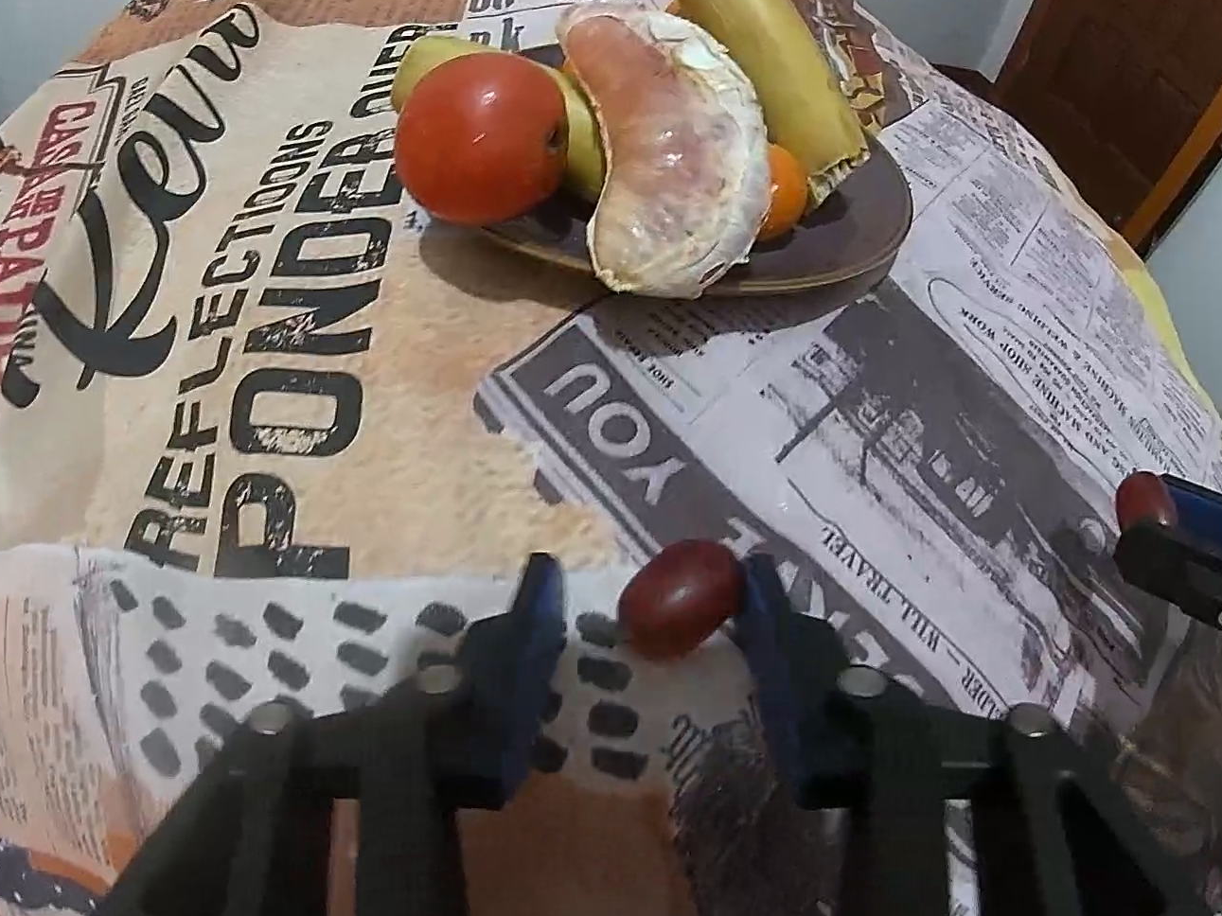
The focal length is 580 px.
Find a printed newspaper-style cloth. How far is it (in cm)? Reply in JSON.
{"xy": [239, 430], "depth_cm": 12.9}
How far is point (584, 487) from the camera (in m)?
0.139
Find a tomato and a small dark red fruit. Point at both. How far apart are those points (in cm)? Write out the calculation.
Tomato: at (482, 134), depth ≈ 12.5 cm
Small dark red fruit: at (681, 596), depth ≈ 11.1 cm
Gap in the image plane ≈ 11.4 cm
Depth gap = 12.5 − 11.1 = 1.4 cm
Total distance = √(gap in the image plane² + depth gap²) = √(11.4² + 1.4²) = 11.5 cm
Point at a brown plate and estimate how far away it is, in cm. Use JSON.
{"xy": [860, 224], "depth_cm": 19.8}
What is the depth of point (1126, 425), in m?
0.184
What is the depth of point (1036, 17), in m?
1.302
